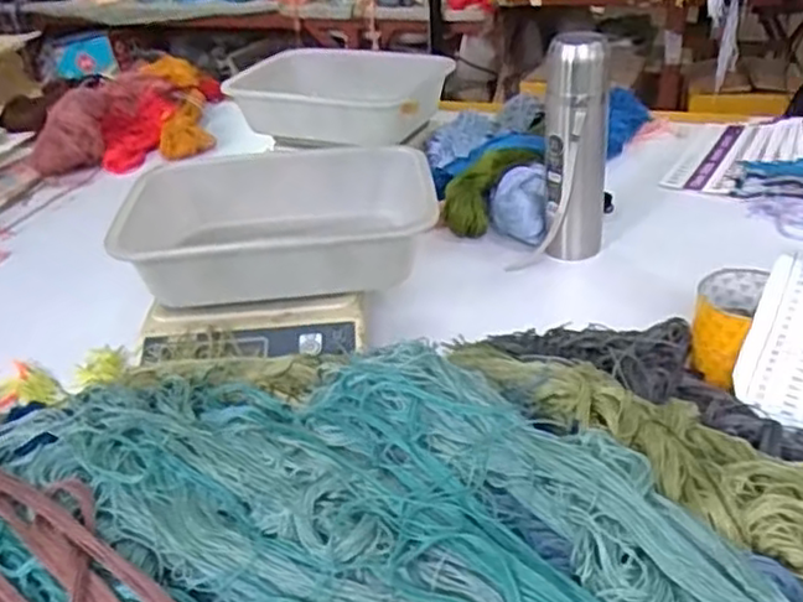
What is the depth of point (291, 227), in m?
0.702
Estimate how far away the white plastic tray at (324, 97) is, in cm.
108.6
